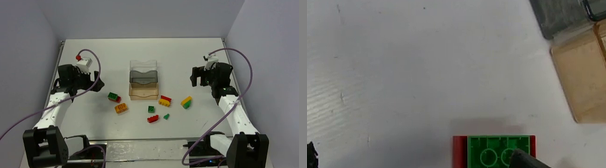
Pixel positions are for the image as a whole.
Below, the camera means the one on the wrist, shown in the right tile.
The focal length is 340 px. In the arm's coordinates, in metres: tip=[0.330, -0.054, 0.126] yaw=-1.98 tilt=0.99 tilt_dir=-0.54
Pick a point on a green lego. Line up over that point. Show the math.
Green lego: pixel (494, 158)
Going straight down, the gripper lands at: (387, 150)
Offset right in the picture ~ 0.074 m
Offset up in the picture ~ -0.004 m
Picture right, in the arm's axes = (cos(yaw), sin(yaw)) = (cos(-1.98), sin(-1.98)) = (-0.398, -0.917)
Picture up, in the arm's axes = (-sin(yaw), cos(yaw)) = (0.917, -0.398)
Move = offset right * picture right + offset up * picture up = 0.074 * (-0.398, -0.917) + (-0.004) * (0.917, -0.398) = (-0.033, -0.066) m
Goal = tip + move = (0.330, -0.054) + (-0.033, -0.066) = (0.297, -0.120) m
Distance to move = sqrt((-0.033)**2 + (-0.066)**2) = 0.074 m
Lined up to begin with (within 0.02 m)? 0.074 >= 0.02, so no
